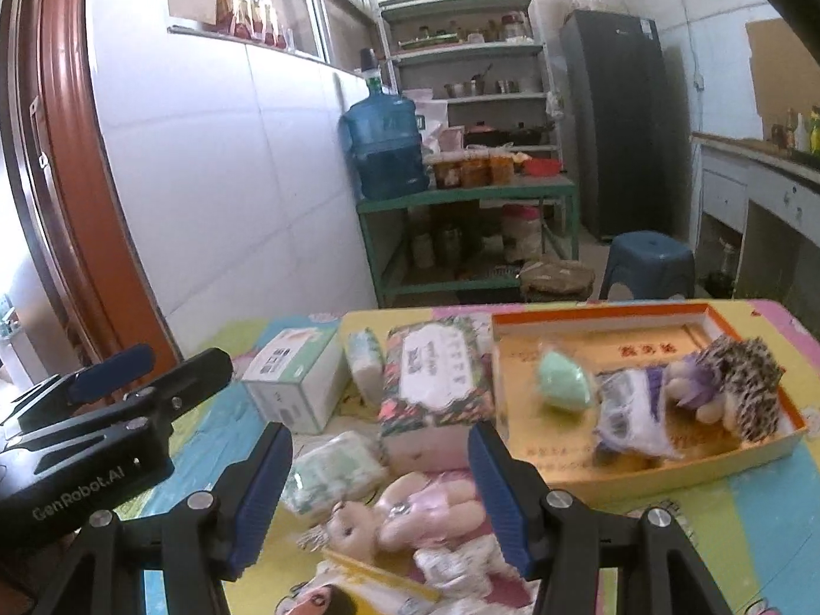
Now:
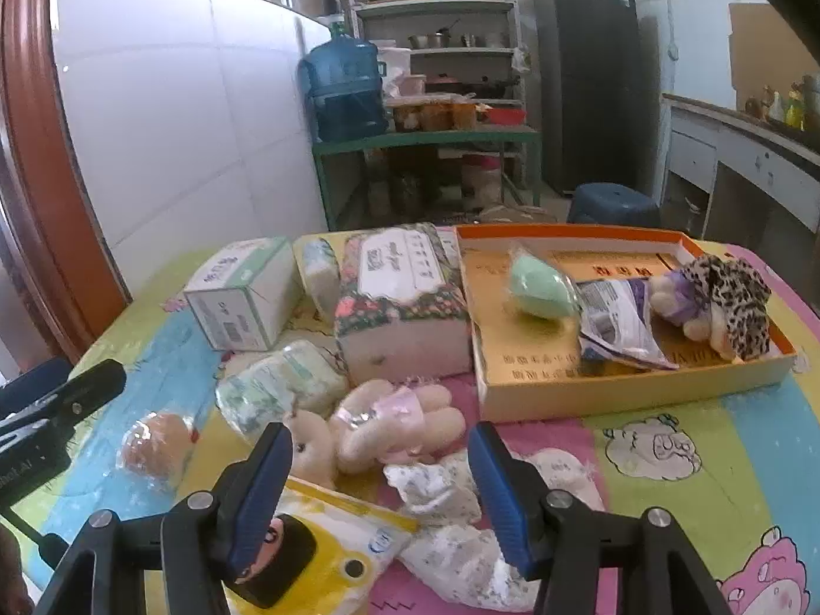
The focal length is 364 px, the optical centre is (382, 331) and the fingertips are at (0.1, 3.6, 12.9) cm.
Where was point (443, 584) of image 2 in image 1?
out of view
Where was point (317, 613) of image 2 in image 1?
out of view
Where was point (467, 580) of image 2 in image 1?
out of view
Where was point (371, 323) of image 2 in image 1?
[409, 427]
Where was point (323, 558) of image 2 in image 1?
out of view
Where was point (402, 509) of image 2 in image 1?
[427, 584]
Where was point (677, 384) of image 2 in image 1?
[682, 473]
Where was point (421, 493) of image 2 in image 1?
[442, 575]
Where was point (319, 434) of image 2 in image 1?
[363, 520]
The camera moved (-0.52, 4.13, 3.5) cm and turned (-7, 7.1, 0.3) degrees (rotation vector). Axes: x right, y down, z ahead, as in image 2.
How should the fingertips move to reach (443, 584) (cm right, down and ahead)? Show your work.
Same point in image 1: out of view, so can't triangulate
Estimated depth ≈ 12.8 cm
Right of the camera ≈ 2.7 cm
Down from the camera ≈ 11.0 cm
Offset = (right, down, depth) − fingertips = (2.7, 11.0, 12.8) − (0.1, 3.6, 12.9) = (2.6, 7.4, -0.1) cm
Between the fingers? no
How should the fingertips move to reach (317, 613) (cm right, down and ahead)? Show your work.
Same point in image 1: out of view, so can't triangulate
Estimated depth ≈ 12.3 cm
Right of the camera ≈ -2.8 cm
Down from the camera ≈ 12.5 cm
Offset = (right, down, depth) − fingertips = (-2.8, 12.5, 12.3) − (0.1, 3.6, 12.9) = (-2.9, 8.9, -0.6) cm
Between the fingers? no
